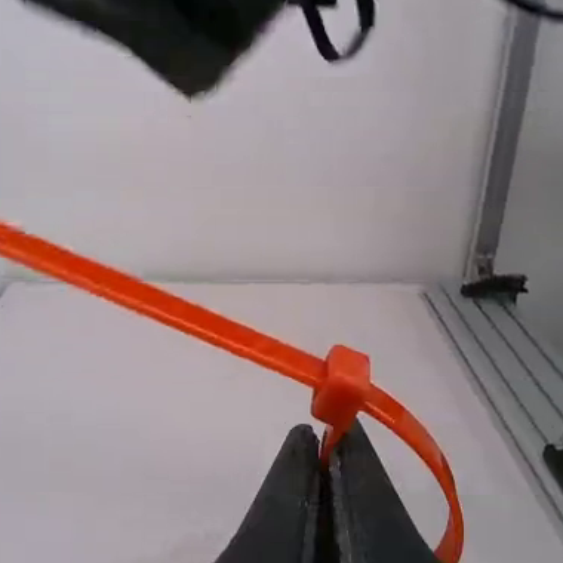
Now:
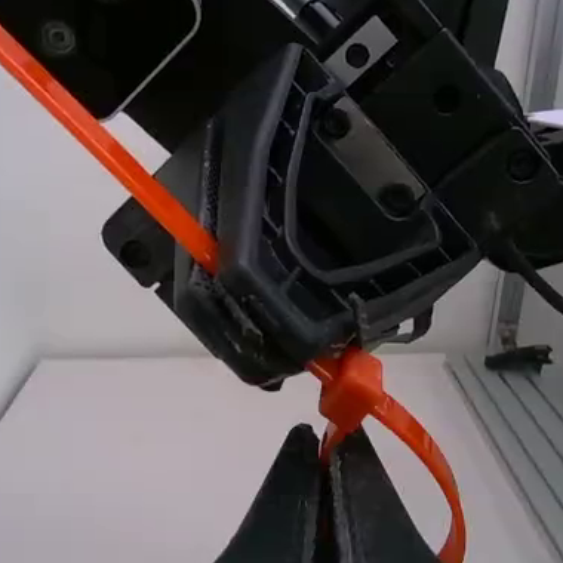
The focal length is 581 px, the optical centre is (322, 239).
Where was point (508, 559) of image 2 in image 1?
[478, 469]
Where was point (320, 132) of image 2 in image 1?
moved
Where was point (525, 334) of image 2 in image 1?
[500, 263]
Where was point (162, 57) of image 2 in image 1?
moved
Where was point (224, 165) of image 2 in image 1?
moved
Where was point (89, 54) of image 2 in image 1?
moved
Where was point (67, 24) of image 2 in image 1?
moved
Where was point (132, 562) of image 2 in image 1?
[98, 472]
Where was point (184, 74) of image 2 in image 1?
moved
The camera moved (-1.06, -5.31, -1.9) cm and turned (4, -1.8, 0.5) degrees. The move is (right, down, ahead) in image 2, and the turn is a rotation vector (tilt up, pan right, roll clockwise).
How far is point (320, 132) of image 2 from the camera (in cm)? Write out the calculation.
In image 1: it moved, so can't triangulate
Depth ≈ 12.2 cm
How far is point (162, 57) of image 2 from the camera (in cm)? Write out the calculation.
In image 1: it moved, so can't triangulate
Depth ≈ 14.0 cm
